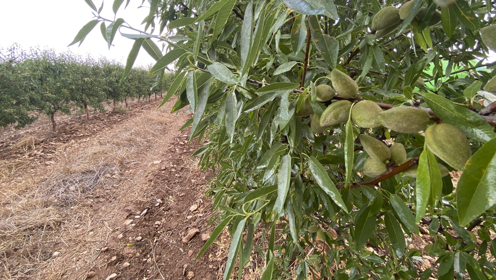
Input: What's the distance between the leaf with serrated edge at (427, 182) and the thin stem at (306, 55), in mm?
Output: roughly 155 millimeters
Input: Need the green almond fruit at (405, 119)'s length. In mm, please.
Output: roughly 35 millimeters
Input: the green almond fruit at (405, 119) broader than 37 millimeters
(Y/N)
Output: N
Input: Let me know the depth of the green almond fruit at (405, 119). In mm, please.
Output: roughly 182 millimeters
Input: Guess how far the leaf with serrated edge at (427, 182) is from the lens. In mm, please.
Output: roughly 160 millimeters
